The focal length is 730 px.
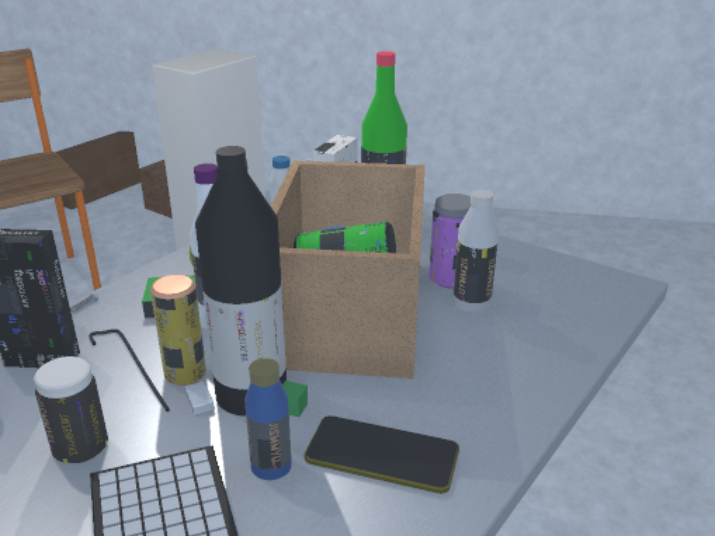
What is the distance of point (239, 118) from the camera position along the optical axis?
2324 mm

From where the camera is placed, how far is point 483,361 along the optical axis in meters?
0.948

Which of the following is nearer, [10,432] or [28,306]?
[10,432]

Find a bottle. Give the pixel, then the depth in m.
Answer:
[476,254], 1.007 m

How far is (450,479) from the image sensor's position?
0.753 meters

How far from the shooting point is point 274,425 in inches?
28.57

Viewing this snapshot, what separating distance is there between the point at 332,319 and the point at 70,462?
0.334 m

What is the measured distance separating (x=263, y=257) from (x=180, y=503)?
0.856ft

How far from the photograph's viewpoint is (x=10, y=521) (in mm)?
706

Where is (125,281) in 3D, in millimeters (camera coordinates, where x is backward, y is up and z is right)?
(-1126, -21, -362)

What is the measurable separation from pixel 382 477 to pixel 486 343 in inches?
11.64

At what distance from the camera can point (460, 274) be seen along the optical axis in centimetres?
103.6

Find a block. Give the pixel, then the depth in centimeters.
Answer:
(297, 397), 83.5 centimeters

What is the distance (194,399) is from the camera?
0.855 metres

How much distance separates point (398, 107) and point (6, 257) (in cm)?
63.9

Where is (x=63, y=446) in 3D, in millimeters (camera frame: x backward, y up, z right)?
(-758, -190, -312)

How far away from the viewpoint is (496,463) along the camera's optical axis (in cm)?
78.5
